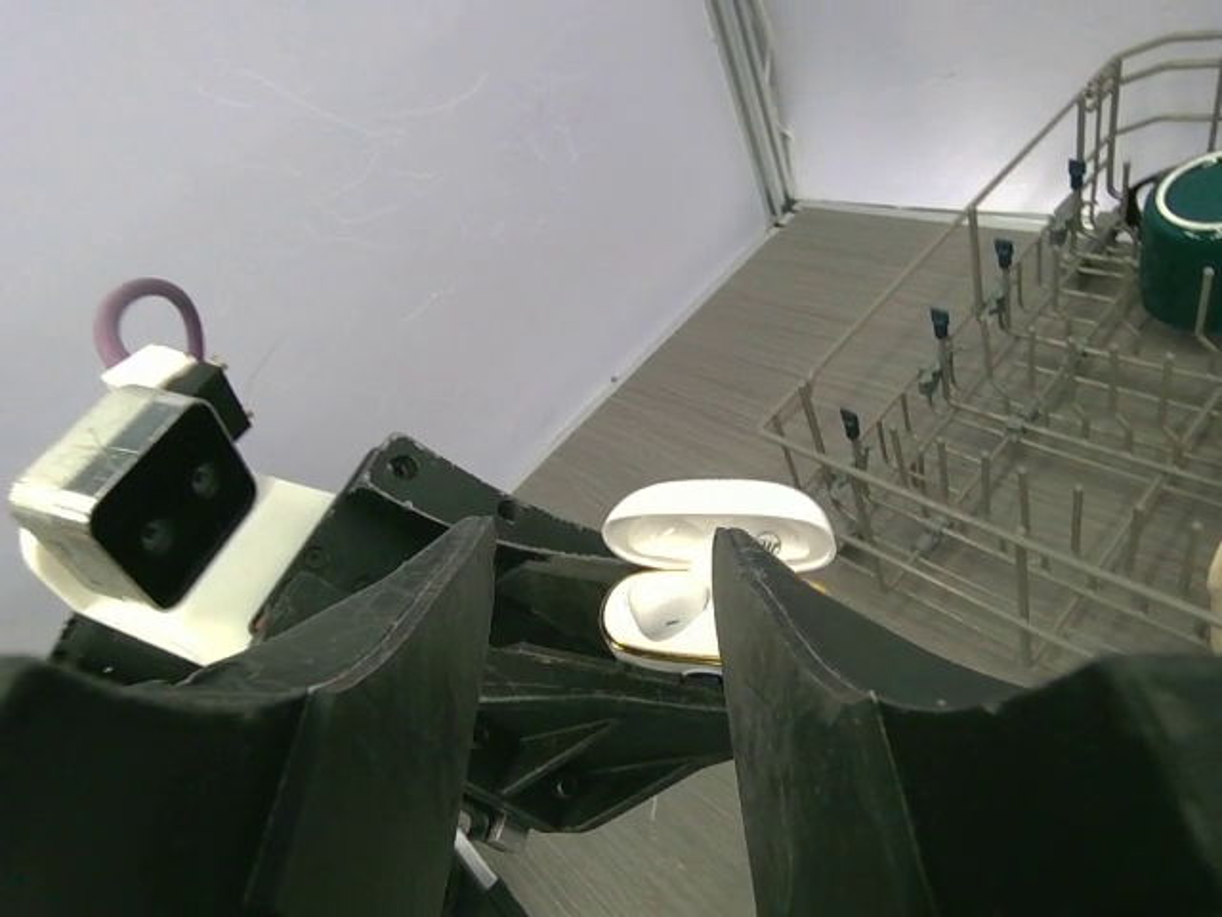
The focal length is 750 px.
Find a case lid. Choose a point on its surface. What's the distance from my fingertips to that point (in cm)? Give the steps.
Where the fingertips would meet: pixel (599, 548), depth ≈ 14.9 cm
Case lid: pixel (663, 526), depth ≈ 17.1 cm
Ahead = object depth - fingertip depth = 17.1 - 14.9 = 2.2 cm
Right of the fingertips ≈ 1.4 cm
Down from the fingertips ≈ -0.2 cm
Distance = √(ahead² + right² + down²) = √(2.2² + 1.4² + (-0.2)²) = 2.6 cm
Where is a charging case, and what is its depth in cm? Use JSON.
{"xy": [659, 625], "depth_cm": 16.9}
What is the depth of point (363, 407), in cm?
67.5
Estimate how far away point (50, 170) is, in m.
0.482
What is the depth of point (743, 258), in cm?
83.9
